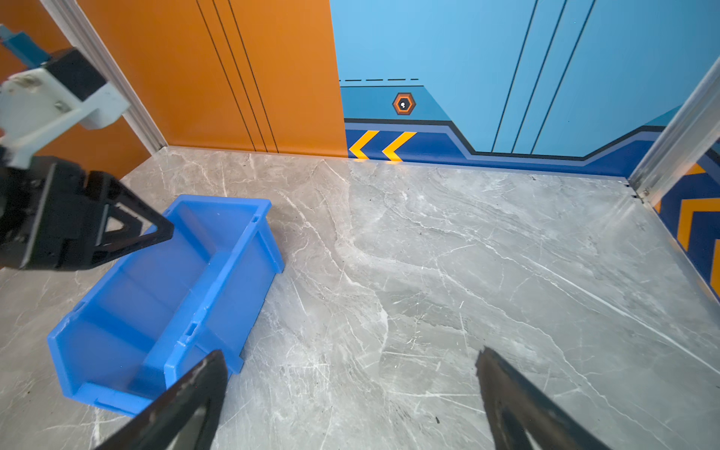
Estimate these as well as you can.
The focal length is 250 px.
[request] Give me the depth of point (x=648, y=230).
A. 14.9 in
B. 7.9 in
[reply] A. 14.9 in
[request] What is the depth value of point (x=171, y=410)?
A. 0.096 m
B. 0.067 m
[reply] B. 0.067 m
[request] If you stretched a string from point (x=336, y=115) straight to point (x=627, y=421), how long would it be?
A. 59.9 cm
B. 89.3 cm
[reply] A. 59.9 cm
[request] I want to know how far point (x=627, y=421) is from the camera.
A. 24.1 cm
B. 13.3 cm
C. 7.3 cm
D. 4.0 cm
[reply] A. 24.1 cm
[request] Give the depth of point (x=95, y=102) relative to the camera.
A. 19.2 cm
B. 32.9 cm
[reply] A. 19.2 cm
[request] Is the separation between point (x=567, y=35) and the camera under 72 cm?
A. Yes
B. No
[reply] A. Yes
